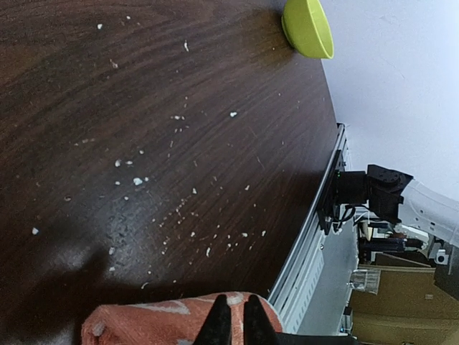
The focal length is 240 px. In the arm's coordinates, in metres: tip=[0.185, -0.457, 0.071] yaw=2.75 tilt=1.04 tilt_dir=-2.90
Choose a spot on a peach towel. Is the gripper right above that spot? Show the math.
Peach towel: at (169, 323)
Where the gripper would land: (152, 275)
Error right in the picture ≈ -0.010 m, after correcting for the viewing angle (in raw pixels, the point is right of the landing spot)
Error up in the picture ≈ -0.018 m
Picture right, in the arm's axes = (cos(yaw), sin(yaw)) = (cos(2.75), sin(2.75)) = (-0.924, 0.382)
Picture up, in the arm's axes = (-sin(yaw), cos(yaw)) = (-0.382, -0.924)
Move = error right × picture right + error up × picture up = -0.010 × (-0.924, 0.382) + (-0.018) × (-0.382, -0.924) = (0.016, 0.013) m
Target = tip + move = (0.185, -0.457) + (0.016, 0.013) = (0.201, -0.444) m
Length of the move = √(0.016² + 0.013²) = 0.021 m
Lined up (within 0.02 m)? 0.021 ≥ 0.02, so no
